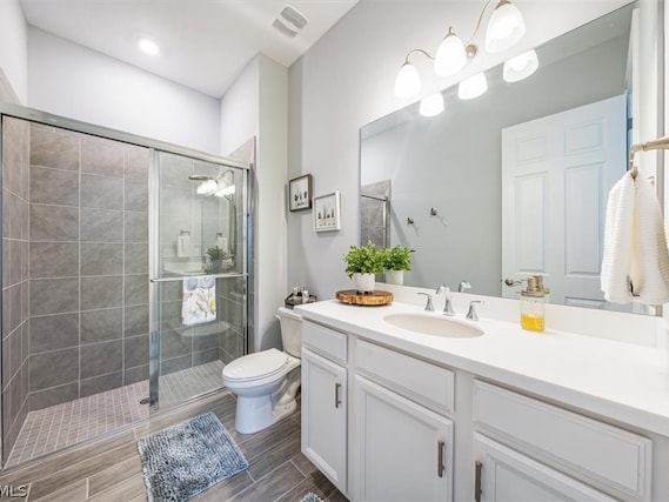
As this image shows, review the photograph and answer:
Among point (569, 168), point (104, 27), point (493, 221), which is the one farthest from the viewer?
point (104, 27)

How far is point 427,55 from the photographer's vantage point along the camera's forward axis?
1.37 meters

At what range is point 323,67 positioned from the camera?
200 cm

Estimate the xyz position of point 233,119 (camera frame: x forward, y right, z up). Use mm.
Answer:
(2530, -997, 1284)

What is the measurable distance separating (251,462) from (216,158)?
207 centimetres

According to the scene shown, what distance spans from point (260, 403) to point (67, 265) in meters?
1.80

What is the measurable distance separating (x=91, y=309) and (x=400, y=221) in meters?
2.46

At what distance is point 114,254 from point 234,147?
4.62 feet

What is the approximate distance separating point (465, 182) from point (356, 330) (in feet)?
2.93

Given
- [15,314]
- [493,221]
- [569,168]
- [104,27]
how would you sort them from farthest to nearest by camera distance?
[104,27] > [15,314] > [493,221] > [569,168]

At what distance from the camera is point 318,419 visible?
4.21 ft

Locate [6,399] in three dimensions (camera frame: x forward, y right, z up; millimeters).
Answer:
(1323, -1767, -796)

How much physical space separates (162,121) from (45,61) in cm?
79

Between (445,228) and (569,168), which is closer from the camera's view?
(569,168)

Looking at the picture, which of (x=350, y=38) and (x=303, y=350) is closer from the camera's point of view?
(x=303, y=350)

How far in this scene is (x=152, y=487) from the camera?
4.02ft

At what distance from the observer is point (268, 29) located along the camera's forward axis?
1.94 metres

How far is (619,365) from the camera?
0.74 metres

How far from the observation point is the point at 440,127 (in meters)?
1.41

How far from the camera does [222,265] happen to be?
7.21ft

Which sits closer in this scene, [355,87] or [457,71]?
[457,71]

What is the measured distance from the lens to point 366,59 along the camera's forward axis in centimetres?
171

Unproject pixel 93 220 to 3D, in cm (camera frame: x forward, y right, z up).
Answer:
(201, -194, 25)
